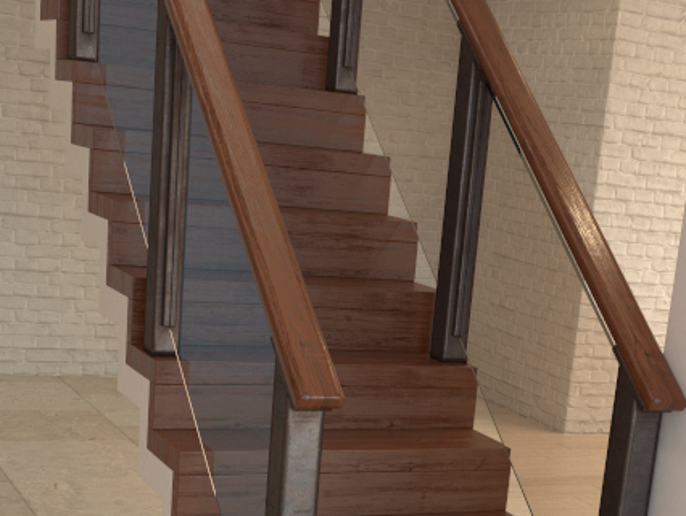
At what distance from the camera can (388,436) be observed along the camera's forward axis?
13.4 feet

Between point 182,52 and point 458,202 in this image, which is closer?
point 182,52

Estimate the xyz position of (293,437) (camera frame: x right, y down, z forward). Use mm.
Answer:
(-107, 380, 3015)

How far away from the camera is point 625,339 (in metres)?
3.40

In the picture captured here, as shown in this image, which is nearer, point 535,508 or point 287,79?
point 535,508

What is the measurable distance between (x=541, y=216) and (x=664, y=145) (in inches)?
169

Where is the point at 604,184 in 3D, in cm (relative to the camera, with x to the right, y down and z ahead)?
(143, -40, 783)

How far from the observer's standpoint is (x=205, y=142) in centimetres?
367

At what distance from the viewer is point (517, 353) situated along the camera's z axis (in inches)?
156

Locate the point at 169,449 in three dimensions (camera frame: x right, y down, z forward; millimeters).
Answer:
(-457, 500, 3734)

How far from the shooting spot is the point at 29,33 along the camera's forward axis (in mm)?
8119

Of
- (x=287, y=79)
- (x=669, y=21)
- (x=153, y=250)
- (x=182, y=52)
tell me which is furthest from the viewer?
(x=669, y=21)

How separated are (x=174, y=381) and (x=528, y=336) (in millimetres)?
979

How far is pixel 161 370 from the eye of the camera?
3.88 meters

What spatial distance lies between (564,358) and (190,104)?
3.80ft

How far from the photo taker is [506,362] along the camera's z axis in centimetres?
401

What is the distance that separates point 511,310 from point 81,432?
3.51m

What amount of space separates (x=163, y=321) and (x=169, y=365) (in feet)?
0.40

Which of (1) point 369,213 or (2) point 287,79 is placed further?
(2) point 287,79

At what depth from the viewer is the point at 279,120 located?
5.00 meters

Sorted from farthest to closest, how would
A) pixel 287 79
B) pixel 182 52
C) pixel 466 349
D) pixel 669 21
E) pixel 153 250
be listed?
pixel 669 21 → pixel 287 79 → pixel 466 349 → pixel 153 250 → pixel 182 52

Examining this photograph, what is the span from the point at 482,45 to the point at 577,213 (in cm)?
68

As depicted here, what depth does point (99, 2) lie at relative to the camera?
15.3 feet
